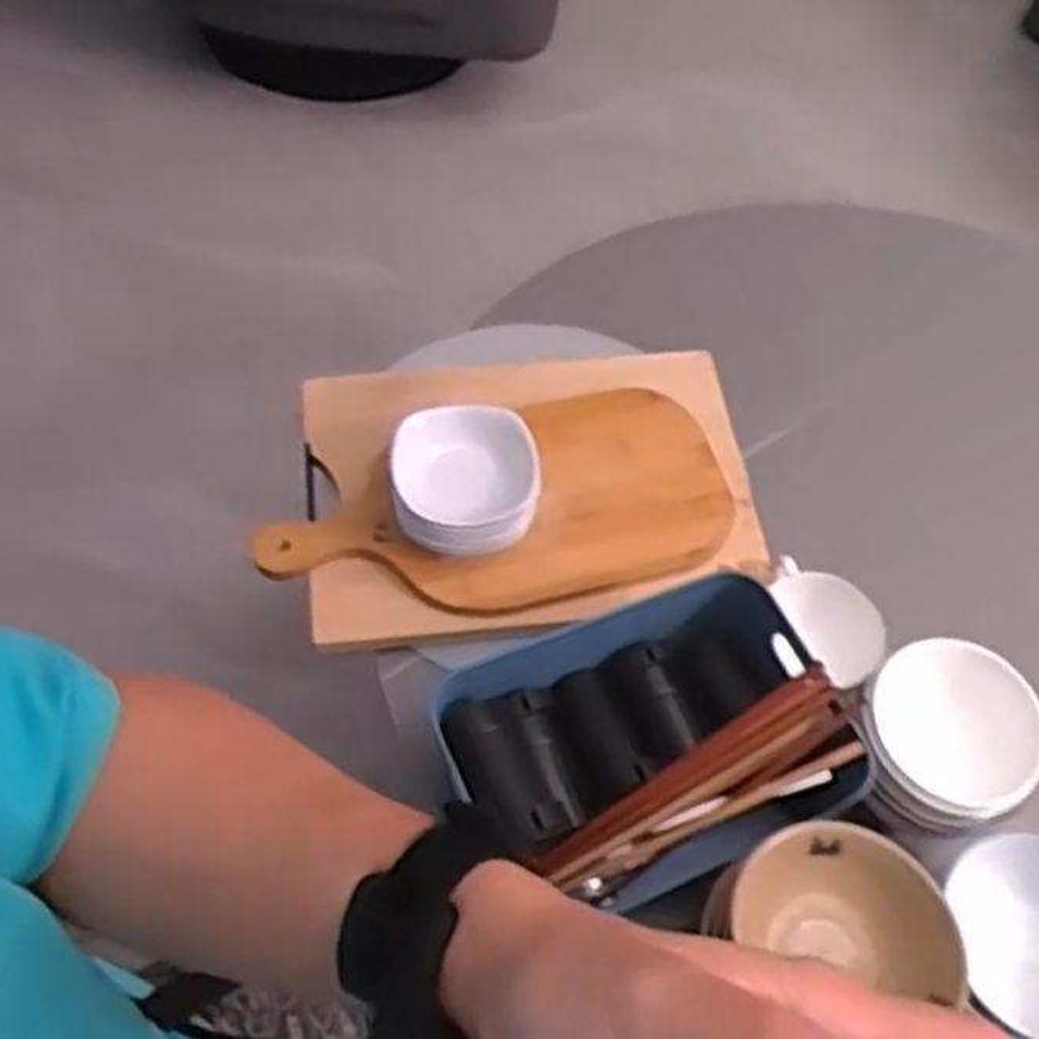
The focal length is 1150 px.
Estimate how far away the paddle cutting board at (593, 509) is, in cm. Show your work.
Opposite edges: (255, 567), (716, 457)
True span ≈ 35.1 cm
Span in pixels = √((716 − 255)² + (567 − 457)²) = 474 px
Depth = focal length × true span ÷ span in pixels = 1150 × 35.1 ÷ 474 = 85.2 cm
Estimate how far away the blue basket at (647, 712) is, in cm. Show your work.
Opposite edges: (457, 794), (803, 641)
True span ≈ 24.3 cm
Span in pixels = √((803 − 457)² + (794 − 641)²) = 378 px
Depth = focal length × true span ÷ span in pixels = 1150 × 24.3 ÷ 378 = 73.9 cm
